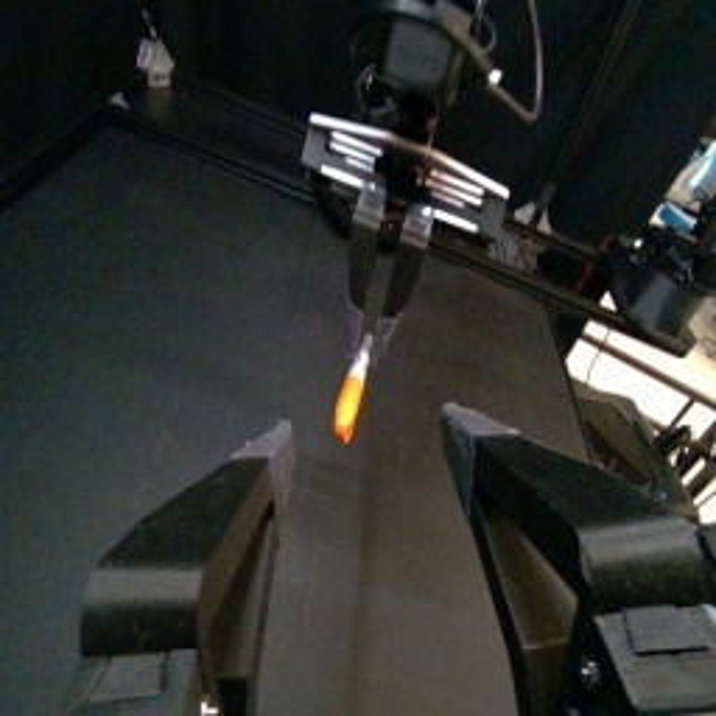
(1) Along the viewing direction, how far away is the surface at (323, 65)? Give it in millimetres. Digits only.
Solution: 805
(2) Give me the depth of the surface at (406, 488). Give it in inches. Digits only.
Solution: 17.5
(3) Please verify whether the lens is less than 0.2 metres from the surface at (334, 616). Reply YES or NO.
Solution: NO
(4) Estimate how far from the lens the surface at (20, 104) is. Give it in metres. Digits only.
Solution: 0.528
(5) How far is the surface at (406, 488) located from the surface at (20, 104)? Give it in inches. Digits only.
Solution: 22.5
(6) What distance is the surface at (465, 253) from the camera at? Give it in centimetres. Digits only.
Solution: 73.3
